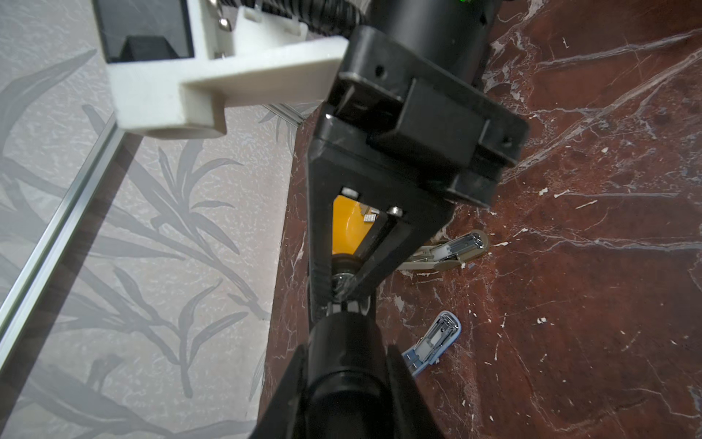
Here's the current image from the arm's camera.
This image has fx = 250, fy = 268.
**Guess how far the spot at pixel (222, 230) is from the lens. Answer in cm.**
61

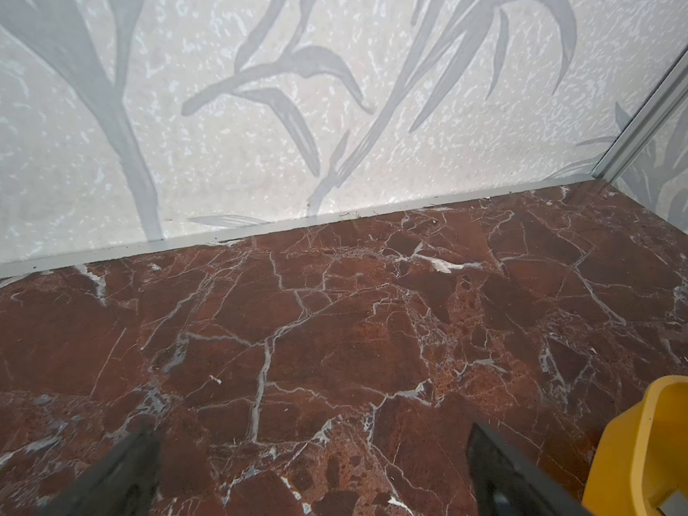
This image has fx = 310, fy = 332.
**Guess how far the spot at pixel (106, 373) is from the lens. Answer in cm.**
24

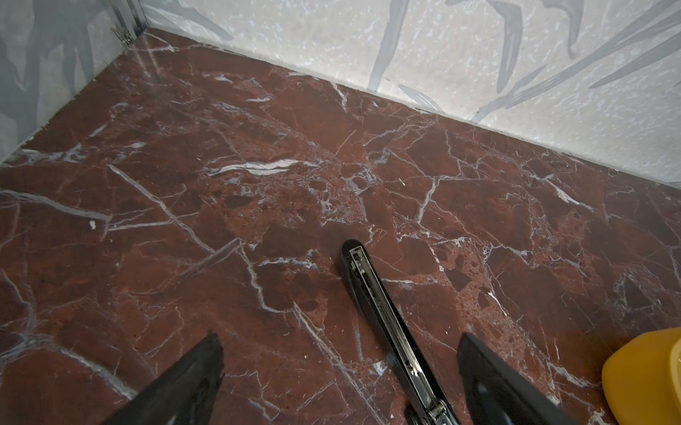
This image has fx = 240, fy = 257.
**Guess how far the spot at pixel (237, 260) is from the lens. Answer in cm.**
23

